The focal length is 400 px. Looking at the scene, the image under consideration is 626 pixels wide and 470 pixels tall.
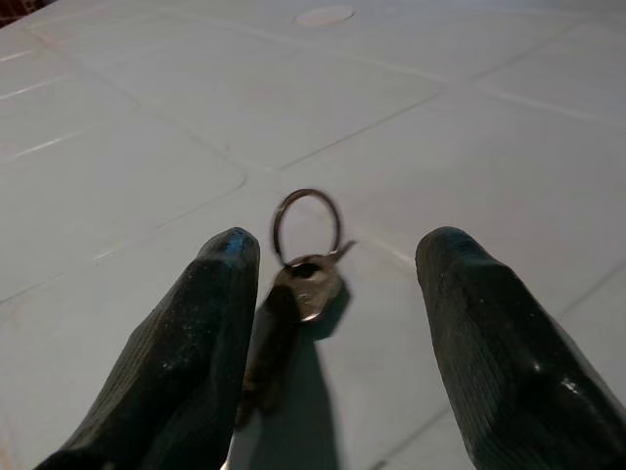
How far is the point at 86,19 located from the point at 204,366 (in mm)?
533

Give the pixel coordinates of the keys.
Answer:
(294, 284)

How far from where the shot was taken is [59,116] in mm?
245

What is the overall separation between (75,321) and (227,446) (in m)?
0.076

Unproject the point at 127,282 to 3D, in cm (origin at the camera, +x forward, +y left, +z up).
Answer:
(13.0, 6.1, -1.7)

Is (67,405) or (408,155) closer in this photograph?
(67,405)

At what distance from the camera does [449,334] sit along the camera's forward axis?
8.5 cm

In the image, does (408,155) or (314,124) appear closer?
(408,155)

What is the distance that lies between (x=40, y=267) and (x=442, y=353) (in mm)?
139

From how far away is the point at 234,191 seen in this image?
15.9 cm

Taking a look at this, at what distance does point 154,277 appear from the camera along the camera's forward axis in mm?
130

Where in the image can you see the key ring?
[305, 223]

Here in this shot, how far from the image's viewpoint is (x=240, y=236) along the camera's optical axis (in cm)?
9.8

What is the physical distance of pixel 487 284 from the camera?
7.2 cm

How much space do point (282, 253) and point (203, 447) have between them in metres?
0.071

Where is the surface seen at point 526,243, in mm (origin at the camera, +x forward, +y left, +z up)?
(119, -65, -3)

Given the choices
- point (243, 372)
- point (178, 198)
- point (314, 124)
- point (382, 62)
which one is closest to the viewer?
point (243, 372)

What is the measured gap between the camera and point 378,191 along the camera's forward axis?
14.7 centimetres

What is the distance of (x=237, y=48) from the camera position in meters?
0.293
